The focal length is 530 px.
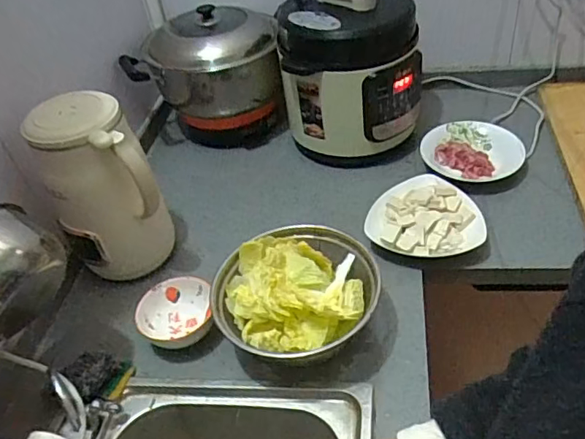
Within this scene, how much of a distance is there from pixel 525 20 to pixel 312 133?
0.56 meters

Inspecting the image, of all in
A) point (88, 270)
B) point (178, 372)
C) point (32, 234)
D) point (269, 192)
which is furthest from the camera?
point (269, 192)

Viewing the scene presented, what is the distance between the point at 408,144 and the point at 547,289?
0.38 m

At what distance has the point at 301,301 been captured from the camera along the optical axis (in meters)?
0.73

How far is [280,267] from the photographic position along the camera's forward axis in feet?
2.47

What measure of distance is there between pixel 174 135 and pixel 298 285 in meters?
0.55

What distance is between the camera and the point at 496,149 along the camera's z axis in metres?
1.01

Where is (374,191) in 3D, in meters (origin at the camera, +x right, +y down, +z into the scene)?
(0.160, -0.054, 1.024)

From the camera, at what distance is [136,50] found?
1.10 metres

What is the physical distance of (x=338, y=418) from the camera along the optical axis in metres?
0.70

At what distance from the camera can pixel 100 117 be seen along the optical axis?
745 mm

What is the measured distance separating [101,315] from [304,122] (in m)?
0.48

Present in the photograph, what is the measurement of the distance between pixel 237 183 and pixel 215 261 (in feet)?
0.65

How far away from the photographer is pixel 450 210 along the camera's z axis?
2.902ft

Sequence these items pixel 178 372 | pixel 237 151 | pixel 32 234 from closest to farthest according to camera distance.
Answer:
pixel 32 234 < pixel 178 372 < pixel 237 151

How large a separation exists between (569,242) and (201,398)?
24.28 inches

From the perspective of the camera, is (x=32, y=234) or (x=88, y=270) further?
(x=88, y=270)

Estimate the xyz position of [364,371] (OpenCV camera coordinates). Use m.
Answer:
(0.101, 0.209, 0.729)

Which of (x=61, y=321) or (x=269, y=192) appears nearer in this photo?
(x=61, y=321)

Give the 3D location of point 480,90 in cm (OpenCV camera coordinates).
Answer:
(43.8, -30.0, 120.5)

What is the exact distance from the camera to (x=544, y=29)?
1.15 metres

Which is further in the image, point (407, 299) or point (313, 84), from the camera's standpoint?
point (313, 84)

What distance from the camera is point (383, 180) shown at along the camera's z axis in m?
1.04
